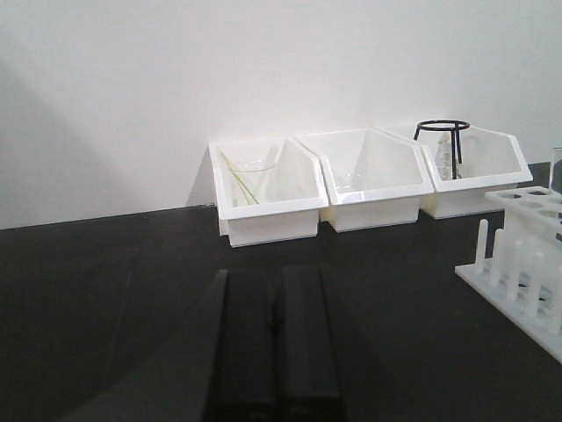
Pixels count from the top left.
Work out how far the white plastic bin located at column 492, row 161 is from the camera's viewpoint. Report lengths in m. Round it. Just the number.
0.72
